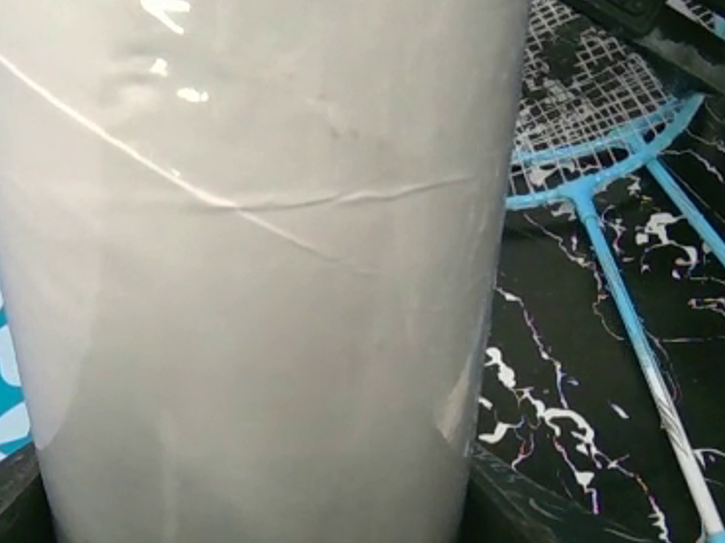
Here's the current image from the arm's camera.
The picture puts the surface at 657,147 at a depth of 0.473 m.
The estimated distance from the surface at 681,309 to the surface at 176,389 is 0.388 m.
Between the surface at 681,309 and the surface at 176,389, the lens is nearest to the surface at 176,389.
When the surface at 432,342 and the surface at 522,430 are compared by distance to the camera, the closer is the surface at 432,342.
